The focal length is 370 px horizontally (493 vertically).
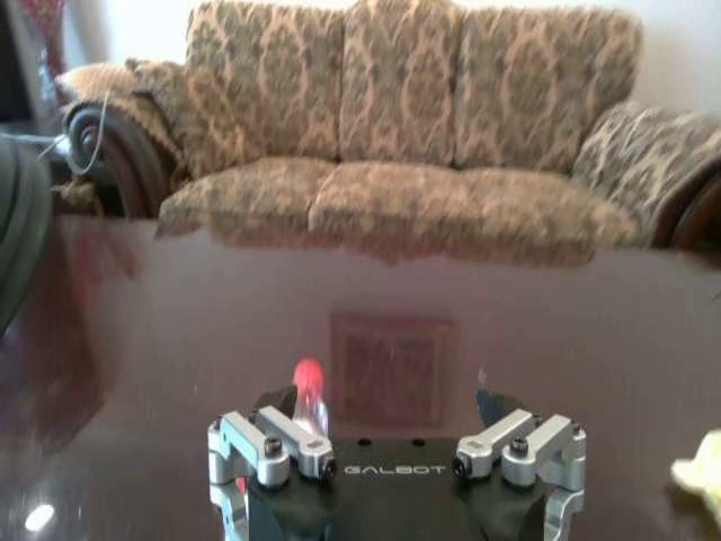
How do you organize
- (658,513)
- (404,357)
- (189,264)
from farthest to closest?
(189,264) → (404,357) → (658,513)

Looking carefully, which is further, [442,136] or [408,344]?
[442,136]

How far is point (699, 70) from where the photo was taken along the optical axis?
181.5 centimetres

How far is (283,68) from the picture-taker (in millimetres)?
1673

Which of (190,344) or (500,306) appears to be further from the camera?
(500,306)

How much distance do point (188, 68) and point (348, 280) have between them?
3.957 feet

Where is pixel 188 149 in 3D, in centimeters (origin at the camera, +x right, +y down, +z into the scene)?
(-64.9, -35.3, 134.4)

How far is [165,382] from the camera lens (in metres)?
0.445

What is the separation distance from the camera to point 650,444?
38.3cm

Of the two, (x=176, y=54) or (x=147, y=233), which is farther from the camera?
(x=176, y=54)

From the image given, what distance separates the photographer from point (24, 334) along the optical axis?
51.6 centimetres

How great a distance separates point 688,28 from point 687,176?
115.8 cm

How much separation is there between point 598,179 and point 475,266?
100.8cm

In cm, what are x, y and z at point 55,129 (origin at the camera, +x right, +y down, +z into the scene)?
(-142.1, -50.9, 166.8)

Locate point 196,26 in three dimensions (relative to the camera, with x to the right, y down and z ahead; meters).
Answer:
(-0.775, -0.866, 1.676)

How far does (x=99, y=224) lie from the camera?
867mm

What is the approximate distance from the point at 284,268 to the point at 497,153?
1250mm

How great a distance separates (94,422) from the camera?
1.282 feet

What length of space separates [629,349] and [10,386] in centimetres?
80.3

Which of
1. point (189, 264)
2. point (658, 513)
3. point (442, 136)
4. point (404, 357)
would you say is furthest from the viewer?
point (442, 136)

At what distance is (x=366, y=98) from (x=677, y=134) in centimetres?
114.8

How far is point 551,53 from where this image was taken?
155.6 cm

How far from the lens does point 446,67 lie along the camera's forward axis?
163.8 centimetres
